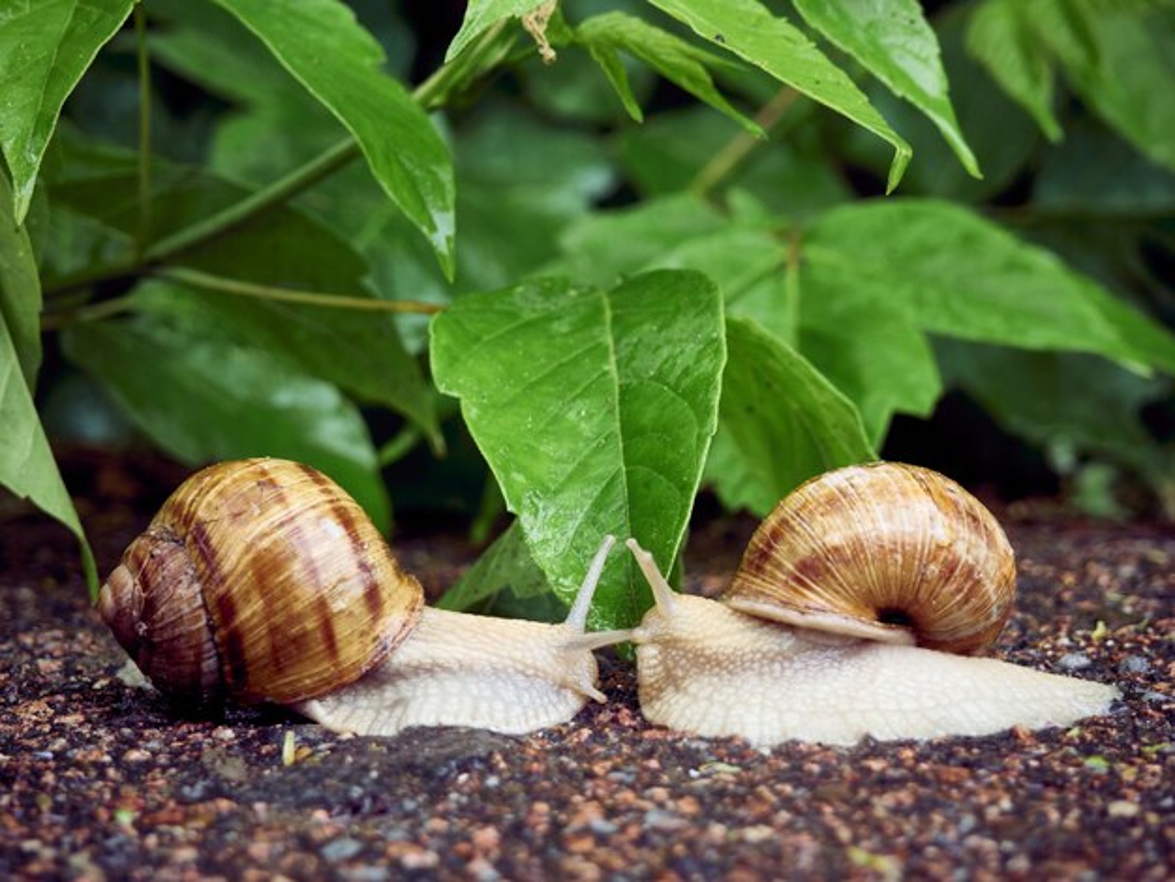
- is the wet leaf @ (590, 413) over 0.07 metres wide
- no
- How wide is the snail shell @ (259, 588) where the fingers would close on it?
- 0.043 metres
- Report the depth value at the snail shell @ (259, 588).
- 0.292 metres
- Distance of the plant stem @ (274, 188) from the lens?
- 0.346 metres
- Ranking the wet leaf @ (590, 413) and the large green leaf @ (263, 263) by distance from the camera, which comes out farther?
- the large green leaf
